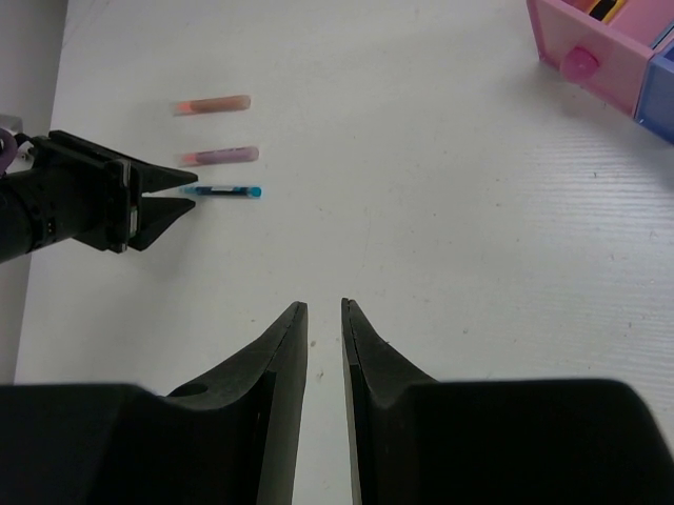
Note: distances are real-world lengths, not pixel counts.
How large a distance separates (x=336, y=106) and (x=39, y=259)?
524 mm

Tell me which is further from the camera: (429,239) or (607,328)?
(429,239)

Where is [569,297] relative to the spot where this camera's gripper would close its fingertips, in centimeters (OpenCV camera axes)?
(15.0, 0.7, 11.0)

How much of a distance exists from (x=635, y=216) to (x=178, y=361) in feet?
1.36

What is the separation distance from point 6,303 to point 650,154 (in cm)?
83.1

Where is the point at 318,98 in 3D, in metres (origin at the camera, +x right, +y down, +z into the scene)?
(-0.018, -0.142, 0.374)

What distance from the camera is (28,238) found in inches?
10.91

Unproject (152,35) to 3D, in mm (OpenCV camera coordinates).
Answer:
(-236, -278, 519)

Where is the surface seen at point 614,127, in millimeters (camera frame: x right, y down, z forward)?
(171, -79, 255)

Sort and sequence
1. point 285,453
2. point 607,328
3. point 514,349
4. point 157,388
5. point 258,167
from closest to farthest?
point 285,453 < point 607,328 < point 514,349 < point 258,167 < point 157,388

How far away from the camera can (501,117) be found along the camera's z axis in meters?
0.29

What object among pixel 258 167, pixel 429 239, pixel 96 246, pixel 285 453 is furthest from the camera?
pixel 258 167

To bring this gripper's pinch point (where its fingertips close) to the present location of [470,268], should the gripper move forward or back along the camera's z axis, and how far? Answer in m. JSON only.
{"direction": "forward", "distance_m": 0.143}

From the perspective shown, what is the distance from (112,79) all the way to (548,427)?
66.6cm

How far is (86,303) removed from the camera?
1.747ft

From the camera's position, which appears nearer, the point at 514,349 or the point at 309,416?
the point at 514,349

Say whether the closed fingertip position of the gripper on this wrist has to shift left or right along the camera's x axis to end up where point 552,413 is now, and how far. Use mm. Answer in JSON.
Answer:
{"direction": "right", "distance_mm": 22}

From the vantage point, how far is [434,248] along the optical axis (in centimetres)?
30.7

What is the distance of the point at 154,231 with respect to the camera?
0.37 metres

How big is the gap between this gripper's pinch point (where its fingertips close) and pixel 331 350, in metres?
0.20

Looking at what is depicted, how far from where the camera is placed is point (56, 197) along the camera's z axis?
0.29 m

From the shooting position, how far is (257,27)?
0.42 m

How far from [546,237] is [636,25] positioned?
0.14 meters

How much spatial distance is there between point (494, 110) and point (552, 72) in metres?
0.04

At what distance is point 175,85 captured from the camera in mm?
483

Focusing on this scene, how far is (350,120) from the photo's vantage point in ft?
1.16
